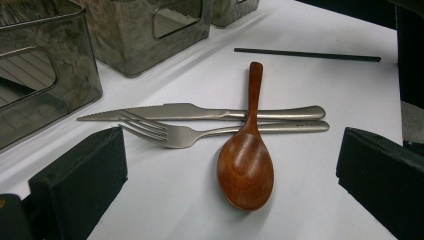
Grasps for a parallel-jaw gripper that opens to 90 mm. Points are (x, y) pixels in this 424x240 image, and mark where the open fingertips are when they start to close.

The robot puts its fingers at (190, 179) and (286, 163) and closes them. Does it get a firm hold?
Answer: Yes

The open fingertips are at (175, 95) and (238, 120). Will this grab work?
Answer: No

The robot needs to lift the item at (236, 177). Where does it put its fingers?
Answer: [[202, 112], [267, 123]]

